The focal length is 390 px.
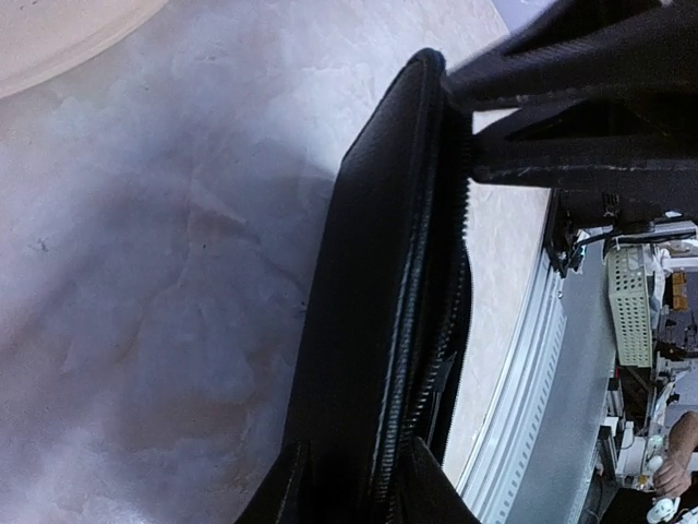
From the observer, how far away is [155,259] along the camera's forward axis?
133 mm

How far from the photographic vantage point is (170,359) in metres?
0.133

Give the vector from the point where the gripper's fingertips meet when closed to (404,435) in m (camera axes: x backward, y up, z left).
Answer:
(0.017, 0.014, -0.010)

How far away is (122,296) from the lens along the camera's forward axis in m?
0.123

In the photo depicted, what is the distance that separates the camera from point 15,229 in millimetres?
96

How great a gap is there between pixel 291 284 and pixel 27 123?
5.20 inches

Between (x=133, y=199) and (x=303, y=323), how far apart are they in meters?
0.093

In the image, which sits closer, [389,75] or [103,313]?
[103,313]

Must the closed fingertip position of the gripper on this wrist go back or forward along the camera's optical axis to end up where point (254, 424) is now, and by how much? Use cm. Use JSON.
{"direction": "forward", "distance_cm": 6.0}

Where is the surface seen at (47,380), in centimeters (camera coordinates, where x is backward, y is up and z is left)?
(-10.0, -4.0, 10.4)

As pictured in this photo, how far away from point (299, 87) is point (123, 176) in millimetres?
102

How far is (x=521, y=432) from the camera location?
1.088ft

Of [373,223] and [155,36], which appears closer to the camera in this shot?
[373,223]

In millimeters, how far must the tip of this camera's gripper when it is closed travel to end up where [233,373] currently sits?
75

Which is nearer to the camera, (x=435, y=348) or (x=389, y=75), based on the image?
(x=435, y=348)

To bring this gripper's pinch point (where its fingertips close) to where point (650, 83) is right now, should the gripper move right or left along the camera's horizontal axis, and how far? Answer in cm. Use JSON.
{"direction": "right", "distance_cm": 5.5}

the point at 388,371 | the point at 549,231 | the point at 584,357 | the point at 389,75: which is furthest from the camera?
the point at 584,357

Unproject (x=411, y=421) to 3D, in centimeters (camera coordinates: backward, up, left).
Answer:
(-7.9, -3.5, -1.3)

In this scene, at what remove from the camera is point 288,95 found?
0.180 m

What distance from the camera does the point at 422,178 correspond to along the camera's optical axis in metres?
0.092

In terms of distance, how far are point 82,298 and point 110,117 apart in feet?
0.226

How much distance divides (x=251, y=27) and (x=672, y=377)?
3.651 metres

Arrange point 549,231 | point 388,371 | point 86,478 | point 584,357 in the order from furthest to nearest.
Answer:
point 584,357 > point 549,231 > point 86,478 > point 388,371

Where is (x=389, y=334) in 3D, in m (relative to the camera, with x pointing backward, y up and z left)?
(-0.082, -0.015, -0.009)

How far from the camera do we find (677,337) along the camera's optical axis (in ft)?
8.217

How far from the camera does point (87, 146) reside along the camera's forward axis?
0.115 m

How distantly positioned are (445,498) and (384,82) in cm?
23.5
